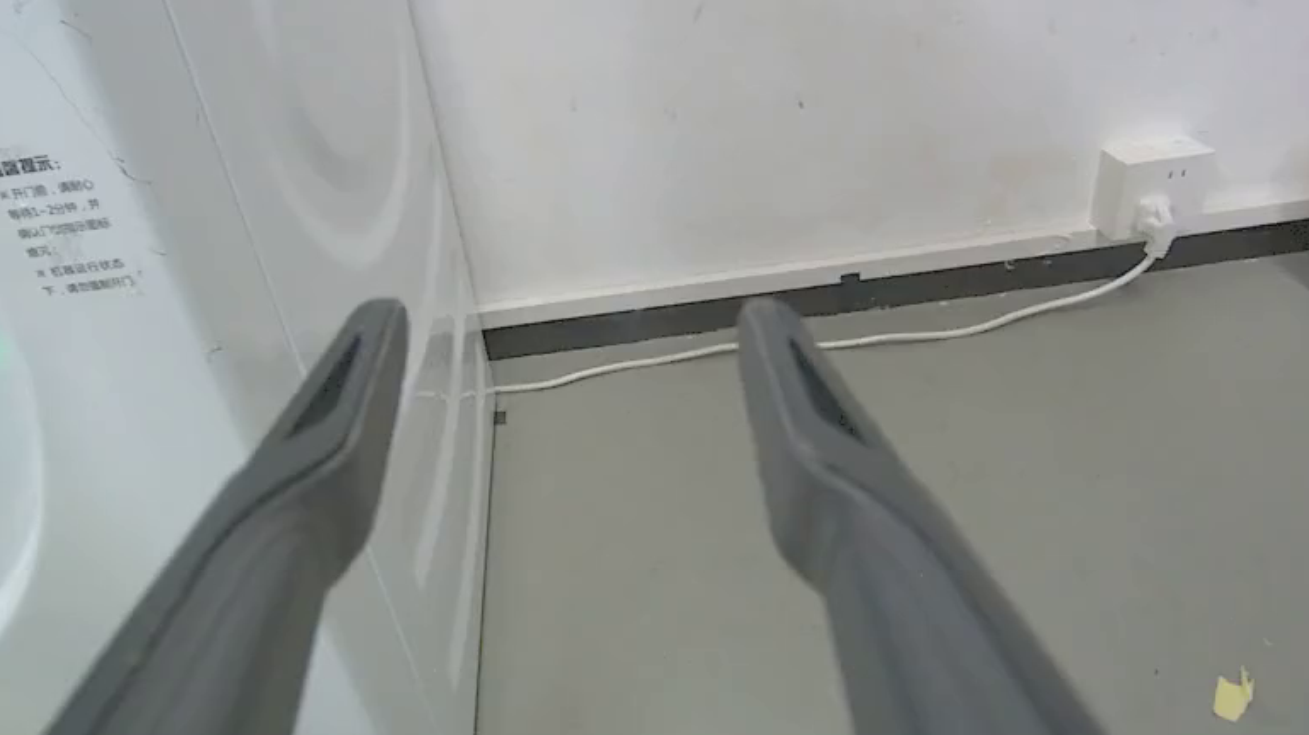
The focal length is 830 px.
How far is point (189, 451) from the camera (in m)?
0.295
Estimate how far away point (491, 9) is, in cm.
75.0
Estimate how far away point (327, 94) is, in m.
0.435
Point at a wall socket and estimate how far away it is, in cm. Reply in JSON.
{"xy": [1148, 167], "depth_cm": 80.2}
